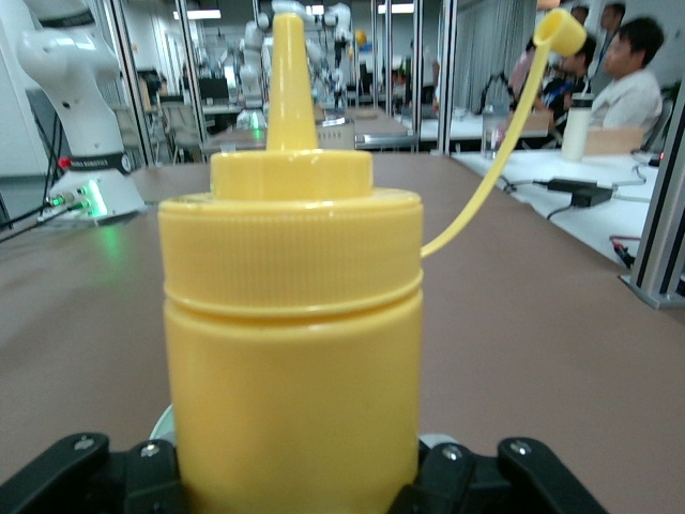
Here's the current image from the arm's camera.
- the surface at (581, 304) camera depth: 53.9 centimetres
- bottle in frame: yes
